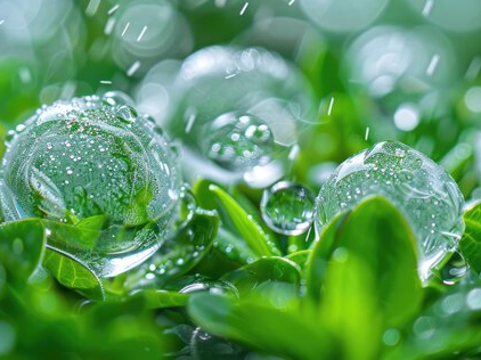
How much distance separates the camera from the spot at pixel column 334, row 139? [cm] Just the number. 14.0
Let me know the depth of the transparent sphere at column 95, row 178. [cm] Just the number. 10.4
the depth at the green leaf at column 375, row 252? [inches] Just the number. 3.7
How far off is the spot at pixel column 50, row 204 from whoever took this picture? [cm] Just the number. 10.5
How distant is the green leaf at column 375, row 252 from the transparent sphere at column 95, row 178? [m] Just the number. 0.026
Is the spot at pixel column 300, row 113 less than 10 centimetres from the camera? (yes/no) no
